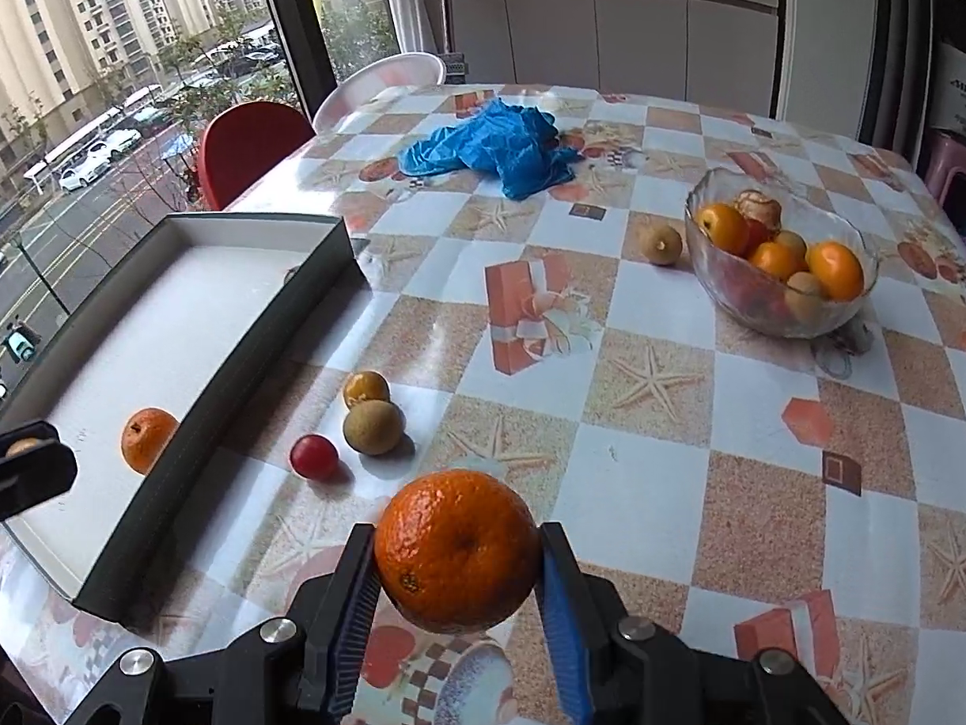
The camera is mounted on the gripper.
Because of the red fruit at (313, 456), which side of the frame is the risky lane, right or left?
left
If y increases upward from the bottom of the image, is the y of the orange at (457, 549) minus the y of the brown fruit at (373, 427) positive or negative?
negative
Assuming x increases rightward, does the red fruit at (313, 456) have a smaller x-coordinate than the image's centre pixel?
yes
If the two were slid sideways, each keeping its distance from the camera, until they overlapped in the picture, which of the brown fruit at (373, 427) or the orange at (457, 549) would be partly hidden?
the brown fruit
